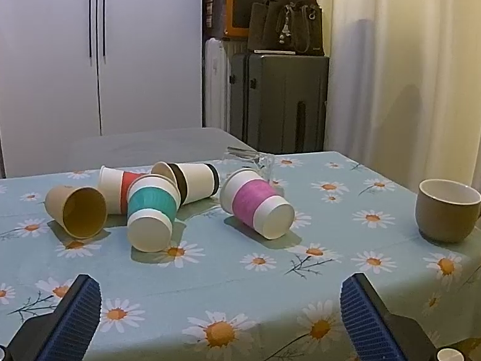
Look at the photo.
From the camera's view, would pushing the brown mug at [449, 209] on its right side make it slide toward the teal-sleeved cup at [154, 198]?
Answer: yes
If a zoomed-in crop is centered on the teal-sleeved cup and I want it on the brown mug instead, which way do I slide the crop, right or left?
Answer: right
